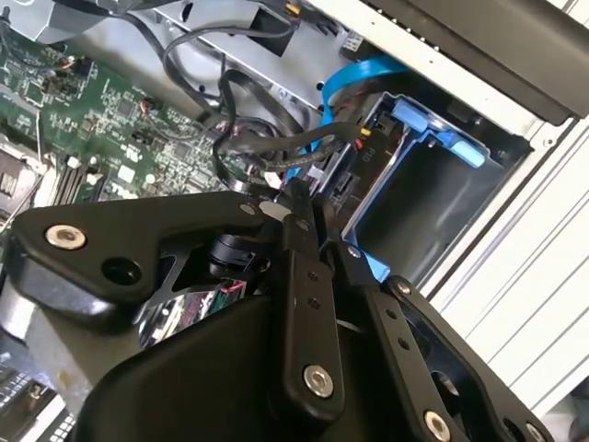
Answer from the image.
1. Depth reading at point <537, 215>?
The depth is 32.9 cm.
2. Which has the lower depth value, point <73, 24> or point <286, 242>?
Point <286, 242> sits closer.
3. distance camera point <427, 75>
Close to 14.9 cm.
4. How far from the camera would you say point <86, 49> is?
I'd estimate 31.1 cm.
